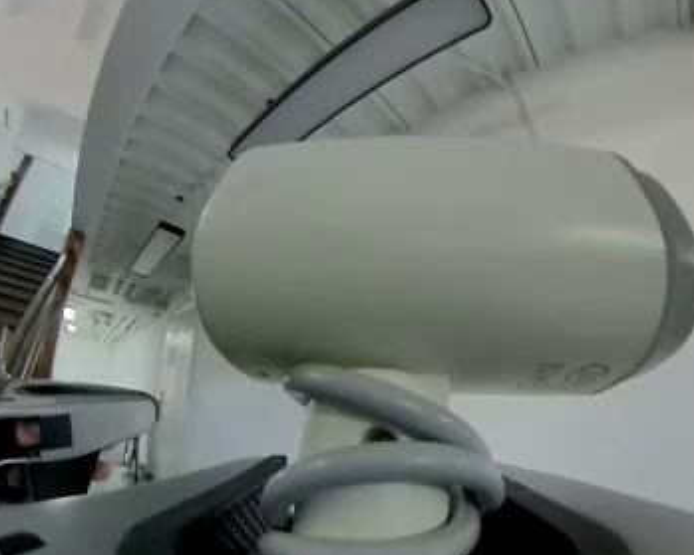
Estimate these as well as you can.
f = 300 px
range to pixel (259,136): 46 in.
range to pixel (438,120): 53 in.
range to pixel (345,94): 39 in.
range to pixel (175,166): 73 in.
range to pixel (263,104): 57 in.
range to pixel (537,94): 39 in.
